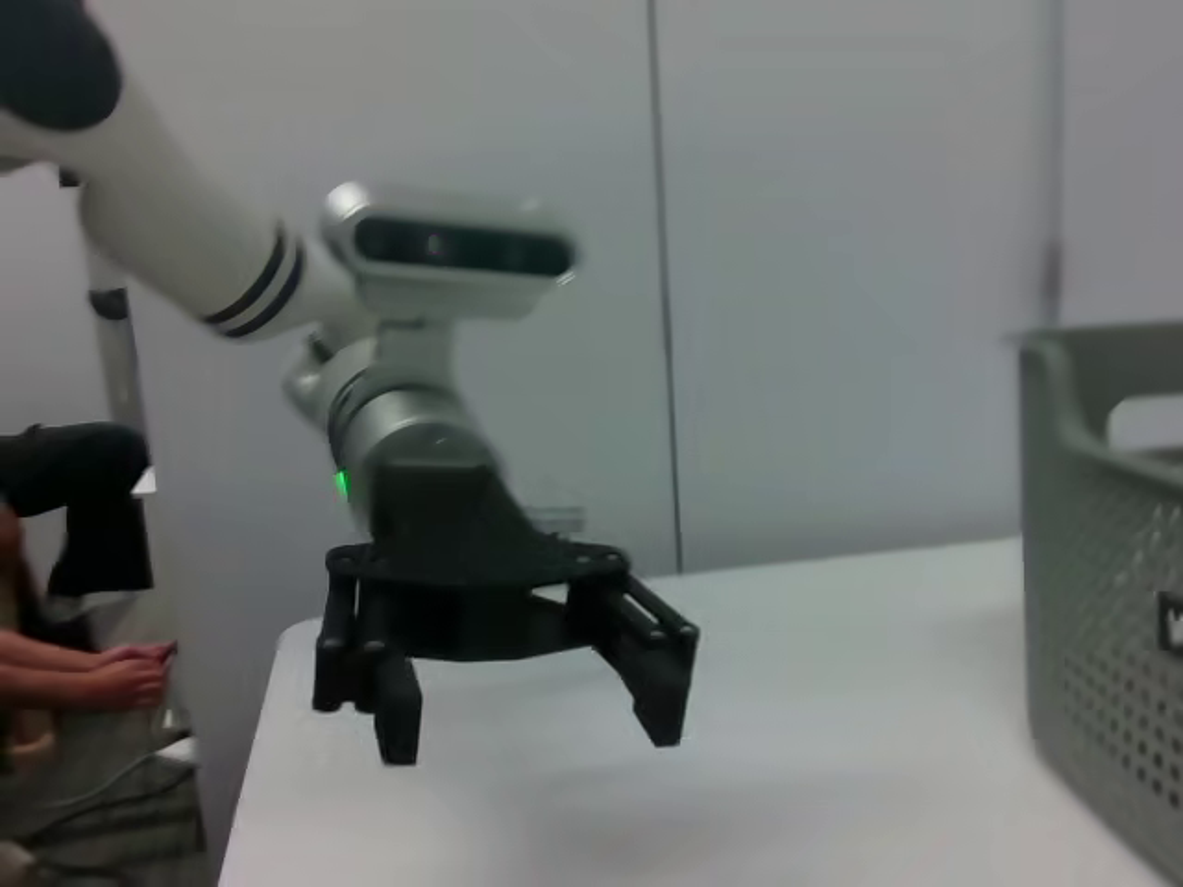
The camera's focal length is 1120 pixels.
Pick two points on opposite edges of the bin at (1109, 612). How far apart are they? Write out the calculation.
Actual size ≈ 22.1 cm
Opposite edges: (1100, 326), (1100, 817)
Size in the image = 817 - 326 = 491 px
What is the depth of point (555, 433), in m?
0.875
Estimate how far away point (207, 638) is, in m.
0.888
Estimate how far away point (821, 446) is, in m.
0.887
